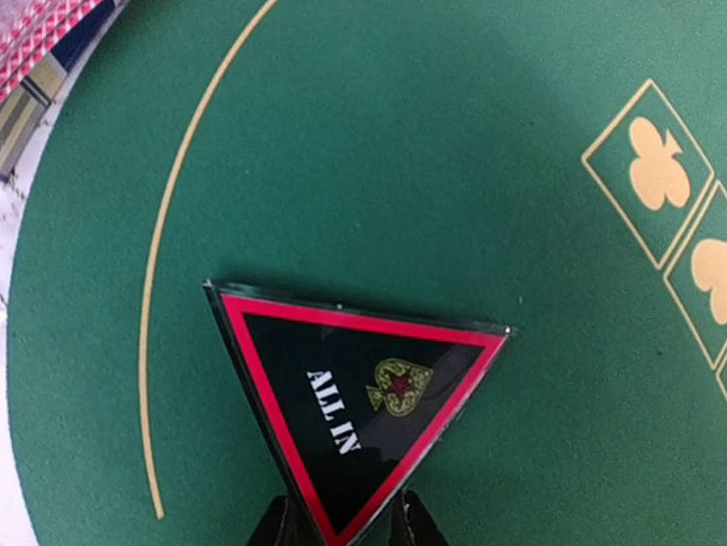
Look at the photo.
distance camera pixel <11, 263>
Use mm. Depth: 88 millimeters.
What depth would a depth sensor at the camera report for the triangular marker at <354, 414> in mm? Approximately 92 millimeters.
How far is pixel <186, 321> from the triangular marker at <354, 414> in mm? Estimated: 42 millimeters.
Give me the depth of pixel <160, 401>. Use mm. Roughly 91 millimeters.
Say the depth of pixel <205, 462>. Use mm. It's about 91 millimeters away.
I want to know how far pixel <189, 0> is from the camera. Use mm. Close to 102 millimeters.
